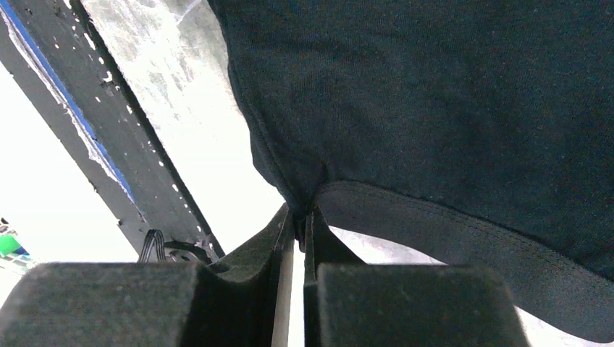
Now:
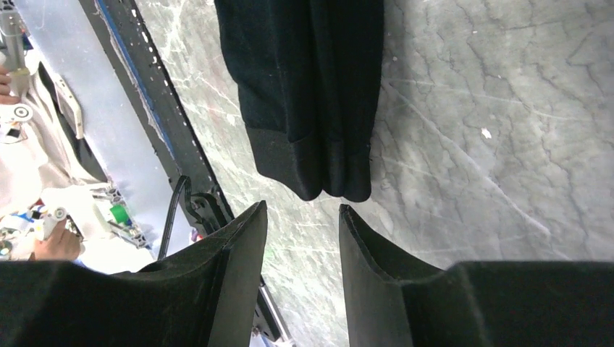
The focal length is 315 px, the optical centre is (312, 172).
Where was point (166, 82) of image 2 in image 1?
[129, 109]
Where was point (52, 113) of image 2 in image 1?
out of view
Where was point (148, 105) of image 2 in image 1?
[88, 133]
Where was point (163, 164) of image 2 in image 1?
[108, 203]
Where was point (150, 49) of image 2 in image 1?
[101, 60]
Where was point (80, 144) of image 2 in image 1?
out of view
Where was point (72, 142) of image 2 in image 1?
out of view
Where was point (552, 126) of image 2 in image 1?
out of view
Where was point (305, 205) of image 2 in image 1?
hidden
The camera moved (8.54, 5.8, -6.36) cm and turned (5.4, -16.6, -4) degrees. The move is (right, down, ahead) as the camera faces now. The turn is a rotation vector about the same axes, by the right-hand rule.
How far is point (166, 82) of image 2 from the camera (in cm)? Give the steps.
Same point in image 1: (129, 109)
Lens distortion: small
Without the rotation = (129, 109) rotated by (-5.4, 16.6, 4) degrees = (241, 137)
Disparity in x = 241 - 166 = 75 px
Pixels from centre = 241 - 312 = -71 px
Depth = (focal length * move right - pixels from centre * move ahead) / disparity = (315 * 8.54 - (-71) * (-6.36)) / 75 = (2690.1 - 451.56) / 75 = 2238.54 / 75 = 29.8 cm
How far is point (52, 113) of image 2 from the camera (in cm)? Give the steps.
Same point in image 1: out of view, so can't triangulate
Depth by eye: about 90.2 cm
